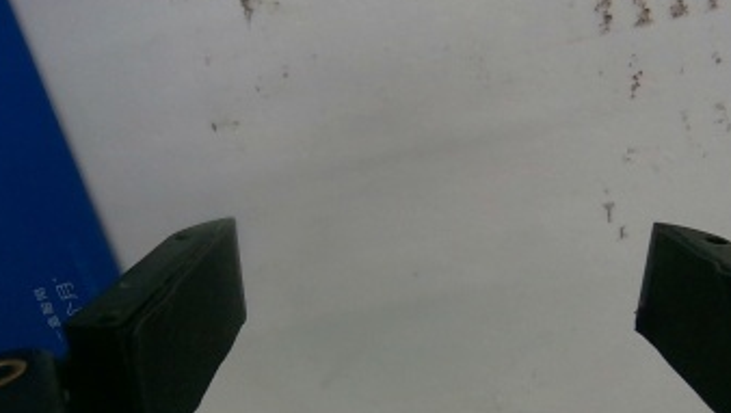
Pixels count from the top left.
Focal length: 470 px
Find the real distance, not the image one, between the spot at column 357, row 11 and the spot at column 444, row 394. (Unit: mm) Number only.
149

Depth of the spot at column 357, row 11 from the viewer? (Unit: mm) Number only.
157

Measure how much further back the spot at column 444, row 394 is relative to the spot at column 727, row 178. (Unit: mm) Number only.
30

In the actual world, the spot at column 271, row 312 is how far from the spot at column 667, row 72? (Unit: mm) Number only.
167

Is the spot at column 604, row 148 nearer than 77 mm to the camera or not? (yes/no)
No

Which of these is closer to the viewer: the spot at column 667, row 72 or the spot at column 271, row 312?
spot at column 667, row 72

